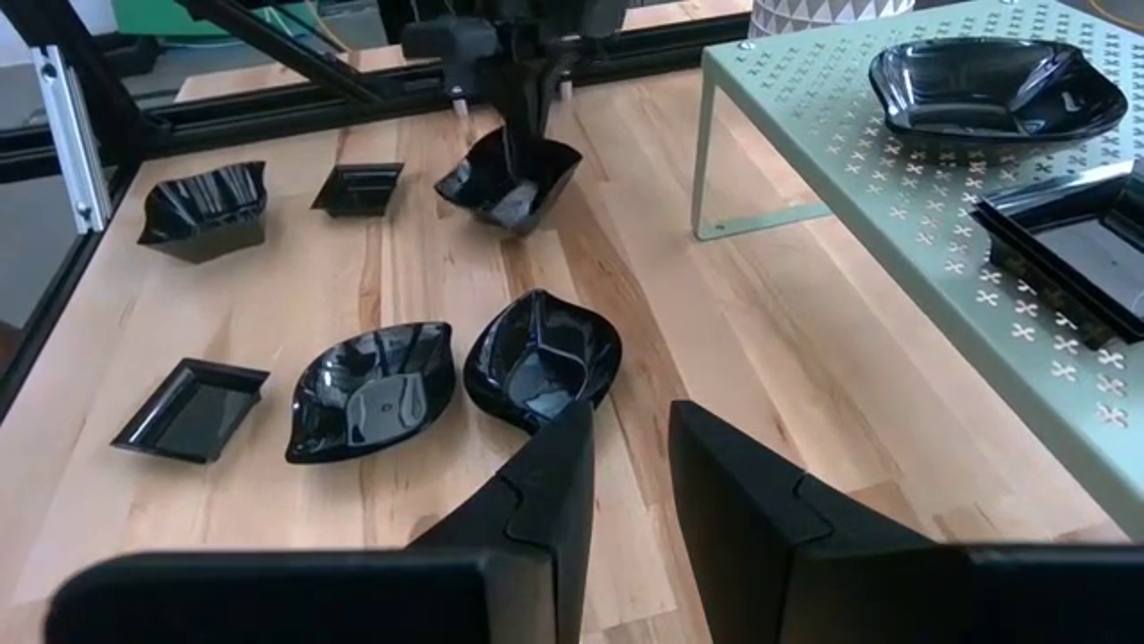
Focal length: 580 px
**Question:** As the image shows it, is the glossy black mini plate at [185, 423] left or right of the wavy black plate at [542, 364]?
**Answer:** left

**Question:** Is the wavy black plate at [542, 364] over 2in wide? True or false?
**Answer:** True.

